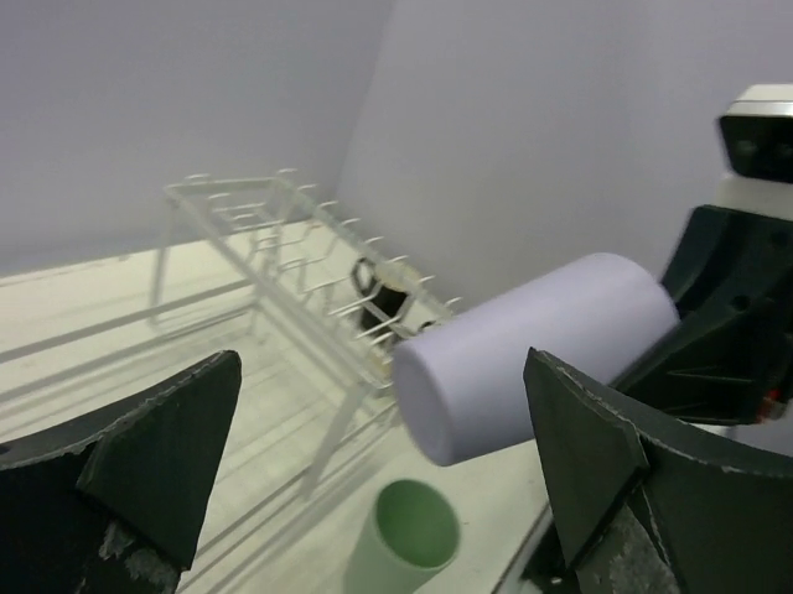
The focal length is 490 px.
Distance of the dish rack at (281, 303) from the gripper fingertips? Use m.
~0.292m.
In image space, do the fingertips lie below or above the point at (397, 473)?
Above.
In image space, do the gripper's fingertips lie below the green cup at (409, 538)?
No.
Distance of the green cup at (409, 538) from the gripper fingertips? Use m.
~0.397m.
